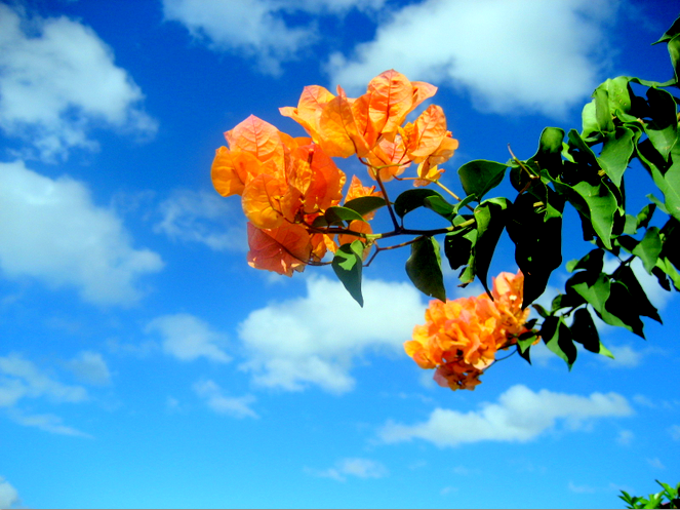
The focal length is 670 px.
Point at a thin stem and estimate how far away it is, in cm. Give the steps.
Pixel: (387, 200)
Edge pixels: (371, 166), (398, 229)
Apparent size = sqrt((398 - 371)^2 + (229 - 166)^2) = 69 px
Actual size ≈ 4.1 cm
Depth = focal length * actual size / apparent size = 670 * 4.1 / 69 = 39.8 cm
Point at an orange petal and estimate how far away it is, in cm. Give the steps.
Pixel: (389, 101)
Edge pixels: (382, 132), (396, 71)
Apparent size = sqrt((396 - 382)^2 + (132 - 71)^2) = 63 px
Actual size ≈ 3.8 cm
Depth = focal length * actual size / apparent size = 670 * 3.8 / 63 = 40.4 cm
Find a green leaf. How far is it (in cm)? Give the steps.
Pixel: (534, 244)
Edge pixels: (530, 195), (538, 296)
Apparent size = sqrt((538 - 530)^2 + (296 - 195)^2) = 101 px
Actual size ≈ 6.2 cm
Depth = focal length * actual size / apparent size = 670 * 6.2 / 101 = 41.1 cm
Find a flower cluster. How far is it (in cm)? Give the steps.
Pixel: (315, 175)
Edge pixels: (245, 214), (436, 89)
Apparent size = sqrt((436 - 245)^2 + (214 - 89)^2) = 228 px
Actual size ≈ 13.5 cm
Depth = focal length * actual size / apparent size = 670 * 13.5 / 228 = 39.7 cm
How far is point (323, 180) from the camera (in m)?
0.399
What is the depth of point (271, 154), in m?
0.393
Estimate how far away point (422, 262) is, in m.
0.414
